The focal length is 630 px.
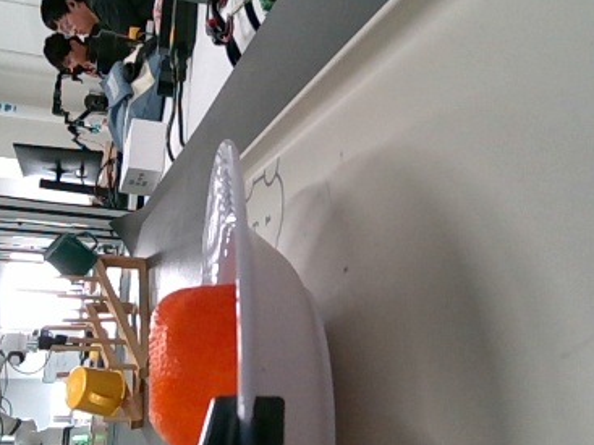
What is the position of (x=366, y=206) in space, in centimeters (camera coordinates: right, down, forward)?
(2.5, -0.6, 22.6)

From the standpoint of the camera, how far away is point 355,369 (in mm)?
221

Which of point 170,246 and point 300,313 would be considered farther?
point 170,246

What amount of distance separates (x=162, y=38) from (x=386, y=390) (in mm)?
821

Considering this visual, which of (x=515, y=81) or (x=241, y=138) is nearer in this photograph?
(x=515, y=81)

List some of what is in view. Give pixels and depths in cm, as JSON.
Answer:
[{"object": "orange", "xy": [195, 363], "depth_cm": 21.3}, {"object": "plate", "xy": [280, 314], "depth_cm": 18.5}]

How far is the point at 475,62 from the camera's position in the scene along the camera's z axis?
168mm

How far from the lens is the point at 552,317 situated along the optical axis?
0.13 metres

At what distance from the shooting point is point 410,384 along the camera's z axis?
0.18m

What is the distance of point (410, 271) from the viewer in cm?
19.1

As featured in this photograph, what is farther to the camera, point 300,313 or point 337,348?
point 337,348

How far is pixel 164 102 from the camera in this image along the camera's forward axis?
1.14 metres

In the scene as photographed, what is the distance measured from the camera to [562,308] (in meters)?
0.13

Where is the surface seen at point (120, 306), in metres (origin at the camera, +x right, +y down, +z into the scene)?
(-0.283, 0.135, 0.994)

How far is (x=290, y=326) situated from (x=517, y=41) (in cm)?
9.8

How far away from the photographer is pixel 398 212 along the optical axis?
0.20m

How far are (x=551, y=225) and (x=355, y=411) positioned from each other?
0.363 ft

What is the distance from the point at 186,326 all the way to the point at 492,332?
11.1 centimetres
